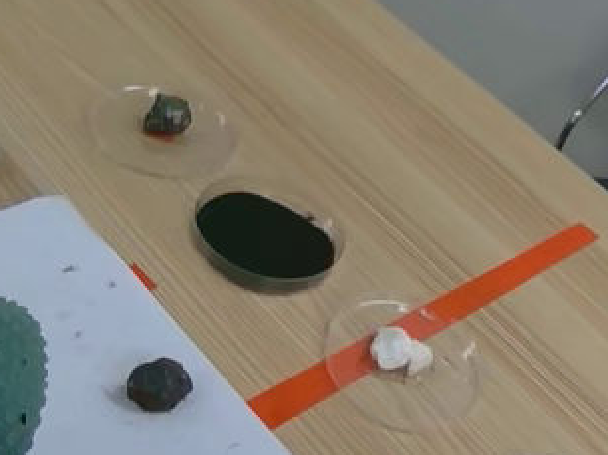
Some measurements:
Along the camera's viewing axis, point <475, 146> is 61.4 centimetres out.
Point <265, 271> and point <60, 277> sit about 10.4 centimetres from each other.
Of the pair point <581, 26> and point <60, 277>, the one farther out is point <581, 26>.
